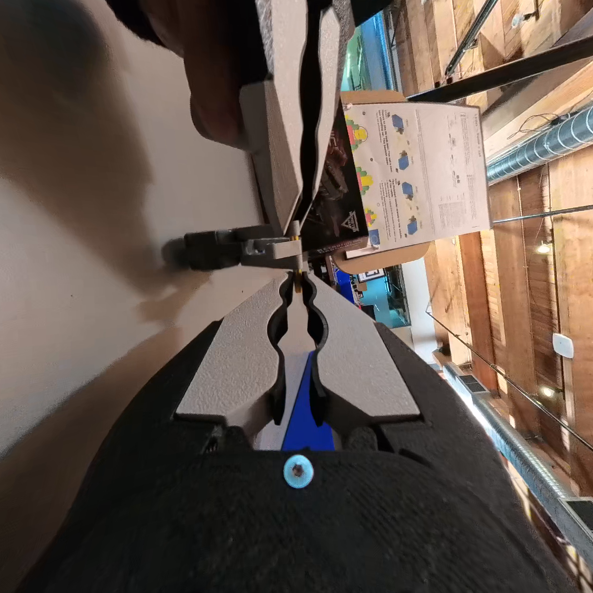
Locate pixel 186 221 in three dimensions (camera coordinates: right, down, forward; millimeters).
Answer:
(-78, -53, 178)

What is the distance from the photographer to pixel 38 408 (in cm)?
8.0

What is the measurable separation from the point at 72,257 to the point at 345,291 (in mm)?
1828

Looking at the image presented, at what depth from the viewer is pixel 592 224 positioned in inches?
101.24

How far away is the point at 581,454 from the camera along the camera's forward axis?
3060 millimetres

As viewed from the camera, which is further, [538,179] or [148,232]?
[538,179]

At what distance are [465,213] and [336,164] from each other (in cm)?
41.6

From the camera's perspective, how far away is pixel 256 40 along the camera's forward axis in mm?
84

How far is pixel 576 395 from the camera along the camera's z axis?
9.614 feet

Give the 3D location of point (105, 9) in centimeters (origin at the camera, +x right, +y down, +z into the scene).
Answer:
(-10.8, -16.3, 14.4)

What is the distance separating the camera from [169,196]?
0.546 ft

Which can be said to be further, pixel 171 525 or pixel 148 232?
pixel 148 232

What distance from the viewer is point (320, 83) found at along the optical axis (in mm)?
119

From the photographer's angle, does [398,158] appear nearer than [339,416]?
No

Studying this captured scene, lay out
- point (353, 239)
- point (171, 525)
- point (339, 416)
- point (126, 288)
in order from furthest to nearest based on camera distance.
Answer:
point (353, 239) → point (126, 288) → point (339, 416) → point (171, 525)

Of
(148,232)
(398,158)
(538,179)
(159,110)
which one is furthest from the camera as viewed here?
(538,179)

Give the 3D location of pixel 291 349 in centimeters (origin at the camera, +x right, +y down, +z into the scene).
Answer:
(-0.7, 7.9, 37.8)

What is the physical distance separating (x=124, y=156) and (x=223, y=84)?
0.07 metres

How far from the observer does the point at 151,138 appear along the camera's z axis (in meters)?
0.16

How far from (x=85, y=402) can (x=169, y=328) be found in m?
0.05

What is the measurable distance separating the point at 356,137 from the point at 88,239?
51.1 cm

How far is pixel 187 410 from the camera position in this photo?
2.55 inches
